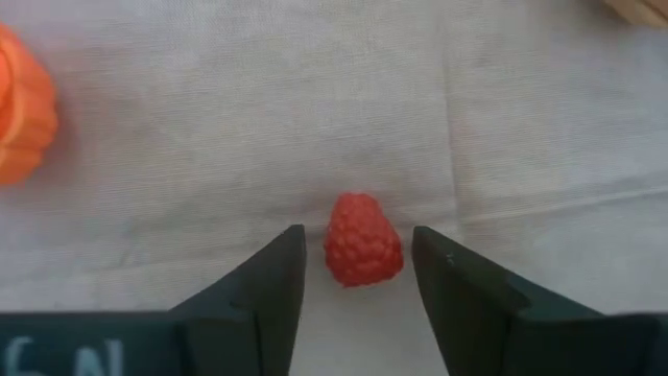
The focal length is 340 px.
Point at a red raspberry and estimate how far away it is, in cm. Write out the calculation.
Pixel: (362, 243)
Edges: (355, 194), (367, 283)
Size in pixels = sqrt((367 - 355)^2 + (283 - 194)^2) = 90 px
Physical size: about 2.6 cm
Depth = focal length * physical size / size in pixels = 340 * 2.6 / 90 = 9.8 cm
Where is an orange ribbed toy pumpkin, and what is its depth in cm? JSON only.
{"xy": [28, 120], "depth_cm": 7.7}
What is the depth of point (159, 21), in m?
0.10
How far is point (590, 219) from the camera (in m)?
0.11
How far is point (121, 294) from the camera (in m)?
0.11
